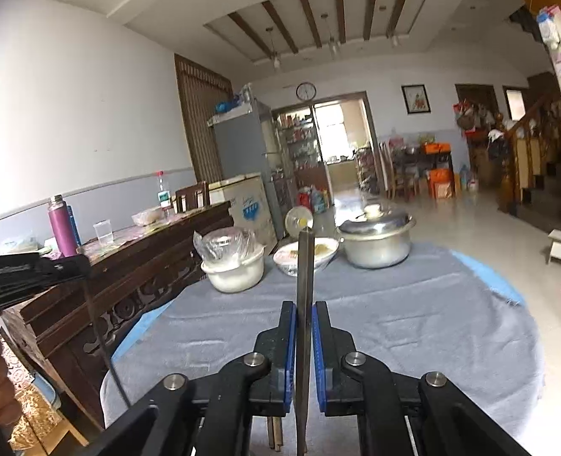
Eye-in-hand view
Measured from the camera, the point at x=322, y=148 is 4735 millimeters away.
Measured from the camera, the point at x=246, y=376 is 69 millimeters away.
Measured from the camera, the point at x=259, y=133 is 3030 millimeters away.
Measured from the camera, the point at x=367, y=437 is 46 millimeters away.
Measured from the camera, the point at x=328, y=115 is 4655 millimeters away.
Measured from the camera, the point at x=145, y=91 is 1980 millimeters away.
